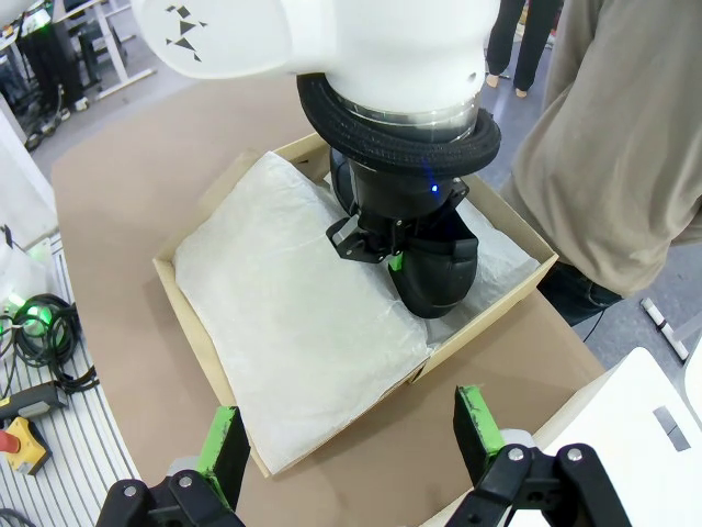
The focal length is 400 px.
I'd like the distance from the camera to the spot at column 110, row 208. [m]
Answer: 0.675 meters
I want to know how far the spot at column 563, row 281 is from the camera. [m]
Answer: 0.551 meters
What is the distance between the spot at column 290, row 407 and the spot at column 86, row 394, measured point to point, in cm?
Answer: 50.8 centimeters
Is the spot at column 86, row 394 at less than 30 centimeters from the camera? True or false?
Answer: false
